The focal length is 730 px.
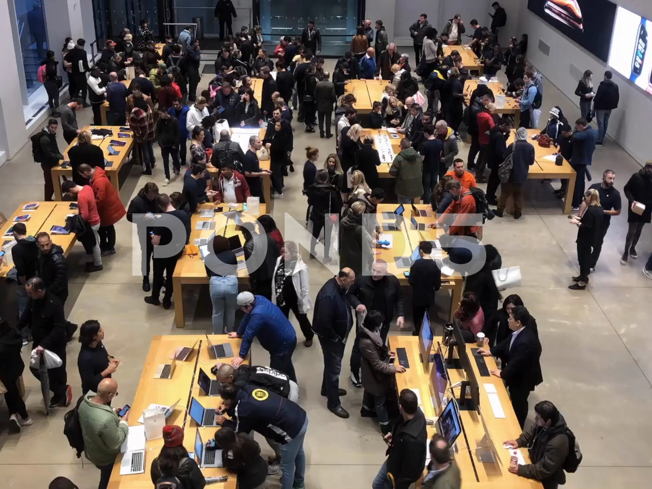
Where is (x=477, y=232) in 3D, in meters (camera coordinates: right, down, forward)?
(2.00, -0.16, 9.71)

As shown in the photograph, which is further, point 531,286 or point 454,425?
point 531,286

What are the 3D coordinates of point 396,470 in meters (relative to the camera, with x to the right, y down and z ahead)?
(0.53, 1.70, 5.49)

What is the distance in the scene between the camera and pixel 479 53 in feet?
62.6

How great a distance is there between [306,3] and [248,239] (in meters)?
15.0

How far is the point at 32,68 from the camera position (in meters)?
16.6

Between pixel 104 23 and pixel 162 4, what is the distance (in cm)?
217

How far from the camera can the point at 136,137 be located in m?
12.3

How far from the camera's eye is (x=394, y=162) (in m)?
10.6

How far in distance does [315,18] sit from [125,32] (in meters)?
6.75

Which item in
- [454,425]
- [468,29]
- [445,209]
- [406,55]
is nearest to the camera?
[454,425]

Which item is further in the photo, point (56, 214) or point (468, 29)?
point (468, 29)

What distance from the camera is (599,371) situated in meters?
8.27

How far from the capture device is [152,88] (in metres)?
13.7

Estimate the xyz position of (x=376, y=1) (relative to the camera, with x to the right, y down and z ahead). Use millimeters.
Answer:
(1480, -7175, 21619)

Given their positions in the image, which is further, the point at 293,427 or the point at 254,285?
the point at 254,285

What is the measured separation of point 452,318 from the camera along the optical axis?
27.1 ft

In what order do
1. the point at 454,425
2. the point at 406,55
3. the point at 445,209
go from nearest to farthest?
the point at 454,425
the point at 445,209
the point at 406,55

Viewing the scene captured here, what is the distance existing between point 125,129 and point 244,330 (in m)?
6.94

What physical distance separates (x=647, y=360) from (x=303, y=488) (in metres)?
4.49

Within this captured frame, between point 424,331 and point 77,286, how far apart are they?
16.7ft

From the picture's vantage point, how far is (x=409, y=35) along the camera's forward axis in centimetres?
2279

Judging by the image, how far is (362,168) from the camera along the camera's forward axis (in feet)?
35.6
